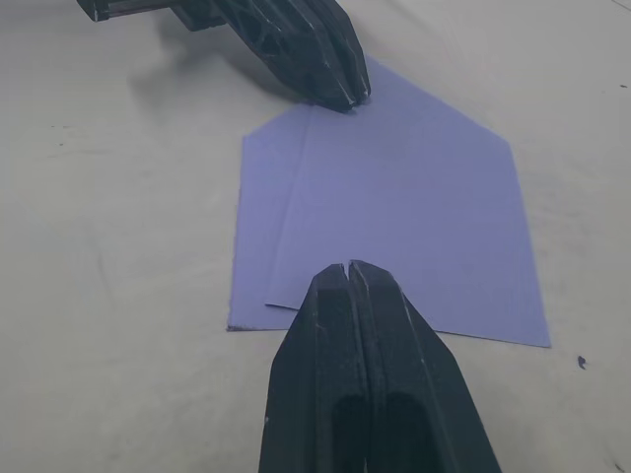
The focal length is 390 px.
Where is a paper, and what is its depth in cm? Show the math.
Position in the image: (406, 187)
Edge pixels: (296, 178), (524, 214)
Apparent span = sqrt((524 - 296)^2 + (214 - 178)^2) = 231 px
Actual span: about 8.0 cm
Distance = focal length * actual span / apparent span = 390 * 8.0 / 231 = 13.5 cm
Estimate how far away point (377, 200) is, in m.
0.121
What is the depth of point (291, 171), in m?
0.126
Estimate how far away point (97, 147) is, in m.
0.124
